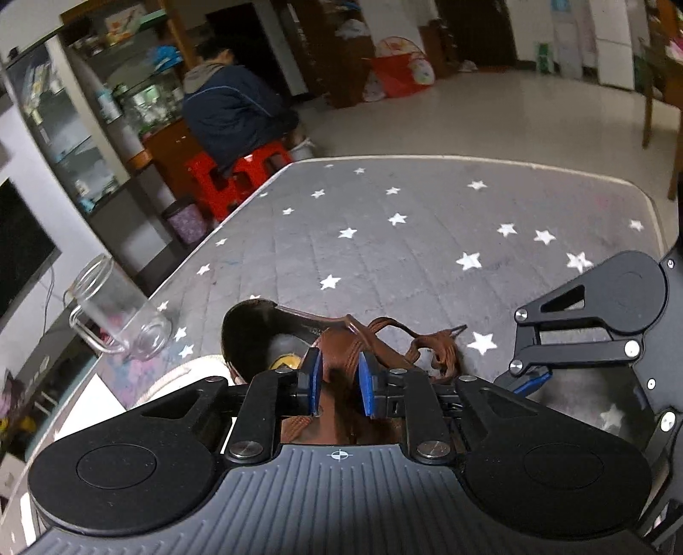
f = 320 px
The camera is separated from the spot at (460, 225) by 36.3 centimetres.
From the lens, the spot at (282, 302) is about 36.7 centimetres away.
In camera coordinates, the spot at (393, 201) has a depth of 44.5 centimetres.
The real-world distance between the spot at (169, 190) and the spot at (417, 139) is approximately 186.6 centimetres.
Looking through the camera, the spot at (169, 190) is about 202.4 centimetres away.
